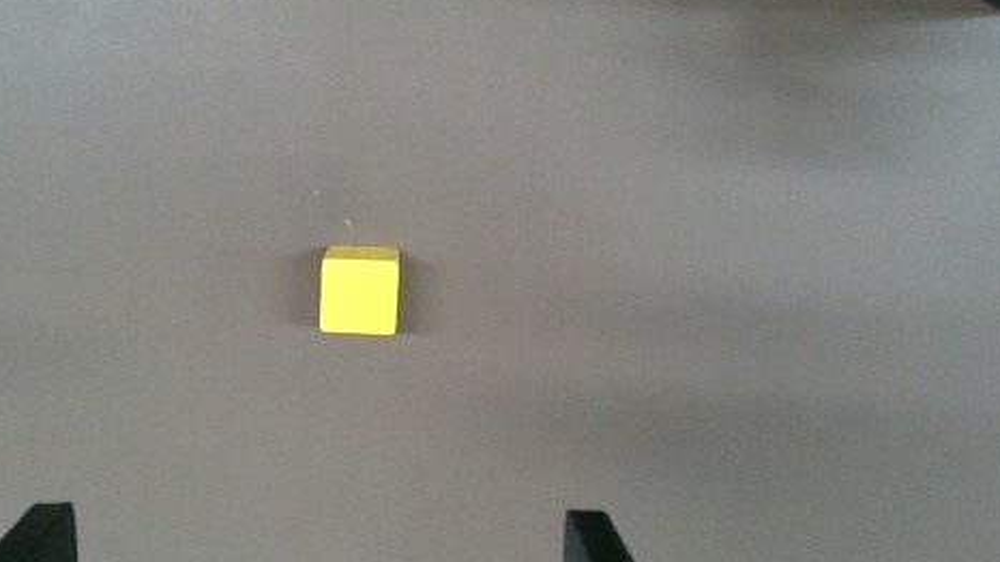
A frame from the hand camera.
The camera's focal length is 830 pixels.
Question: Determine whether the block is within 600 millimeters of the end-effector fingertips.
Answer: Yep

